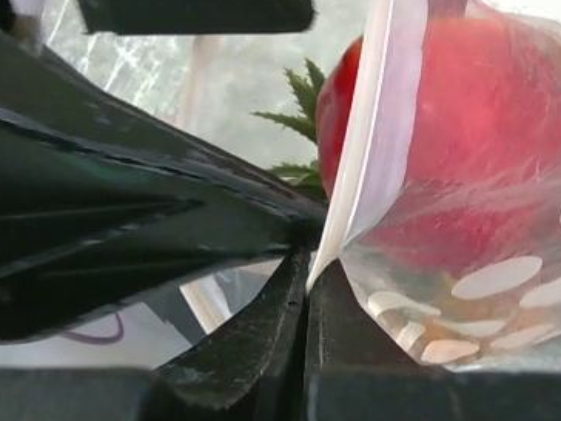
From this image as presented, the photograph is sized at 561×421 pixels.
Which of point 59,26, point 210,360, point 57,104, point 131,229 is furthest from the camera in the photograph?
point 59,26

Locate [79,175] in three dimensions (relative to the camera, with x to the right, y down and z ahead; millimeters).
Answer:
(-38, -7, 118)

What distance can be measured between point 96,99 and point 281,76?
38.4 cm

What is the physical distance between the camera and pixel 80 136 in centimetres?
10.4

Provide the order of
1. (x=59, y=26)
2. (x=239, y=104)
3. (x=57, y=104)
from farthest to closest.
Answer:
(x=59, y=26), (x=239, y=104), (x=57, y=104)

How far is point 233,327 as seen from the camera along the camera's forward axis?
3.78 inches

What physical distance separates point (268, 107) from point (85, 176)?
385 millimetres

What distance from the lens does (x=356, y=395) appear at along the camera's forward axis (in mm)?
33

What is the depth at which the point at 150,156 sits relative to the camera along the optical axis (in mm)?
114

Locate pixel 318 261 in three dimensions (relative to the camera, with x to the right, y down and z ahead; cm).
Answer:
(0.8, 1.1, 12.7)

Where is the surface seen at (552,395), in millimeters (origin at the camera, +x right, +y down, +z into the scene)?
(15, 10, 32)

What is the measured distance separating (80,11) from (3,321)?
112 mm

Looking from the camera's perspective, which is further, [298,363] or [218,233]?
[218,233]

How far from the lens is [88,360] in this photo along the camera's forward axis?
69.4 centimetres

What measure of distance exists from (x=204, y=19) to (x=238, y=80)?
32.0 centimetres

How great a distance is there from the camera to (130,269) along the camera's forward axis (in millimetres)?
140

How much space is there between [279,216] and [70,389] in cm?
10.2

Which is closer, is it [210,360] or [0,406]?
[0,406]

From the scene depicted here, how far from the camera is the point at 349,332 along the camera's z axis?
0.303 feet

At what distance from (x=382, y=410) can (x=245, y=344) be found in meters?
0.06

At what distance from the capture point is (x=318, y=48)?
0.45 metres

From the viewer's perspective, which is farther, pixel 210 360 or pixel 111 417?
pixel 210 360

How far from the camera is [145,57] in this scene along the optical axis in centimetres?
61.1
